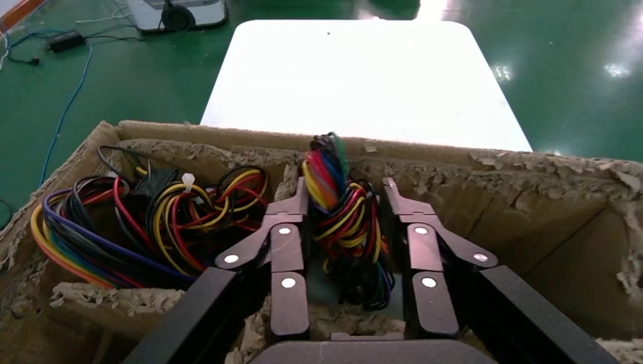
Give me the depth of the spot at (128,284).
About 14.6 cm.

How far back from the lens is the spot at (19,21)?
About 236.2 cm.

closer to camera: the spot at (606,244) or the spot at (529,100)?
The spot at (606,244).

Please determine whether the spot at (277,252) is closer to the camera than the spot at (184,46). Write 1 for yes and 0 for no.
1

